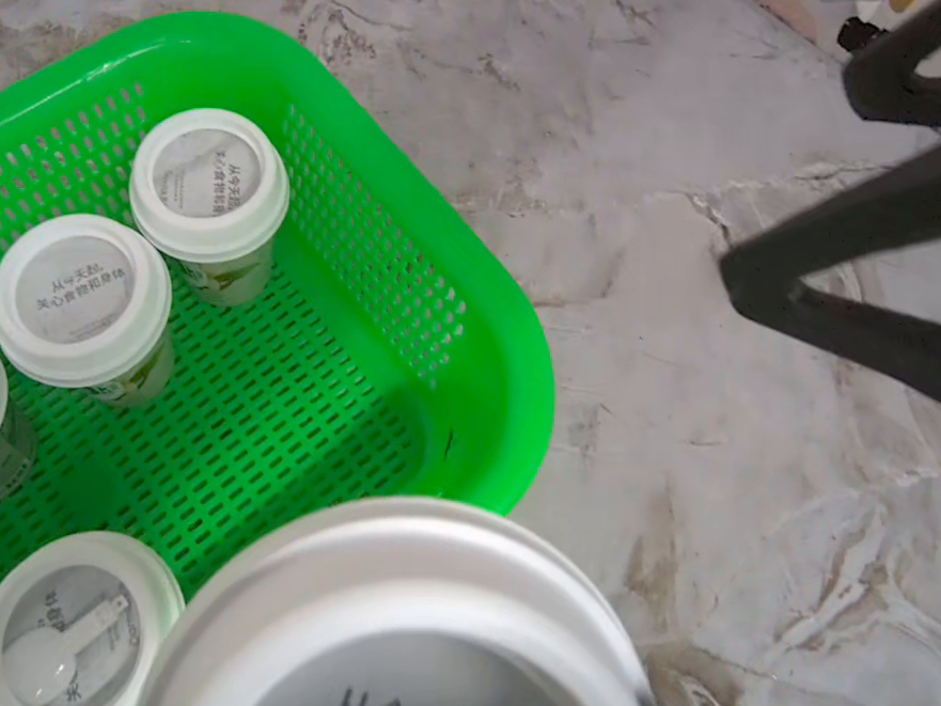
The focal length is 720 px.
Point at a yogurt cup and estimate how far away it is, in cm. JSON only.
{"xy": [212, 185], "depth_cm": 32.8}
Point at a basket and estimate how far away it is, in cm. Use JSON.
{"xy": [375, 381], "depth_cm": 36.8}
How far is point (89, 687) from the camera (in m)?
0.247
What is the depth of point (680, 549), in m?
0.350
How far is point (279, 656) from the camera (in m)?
0.079
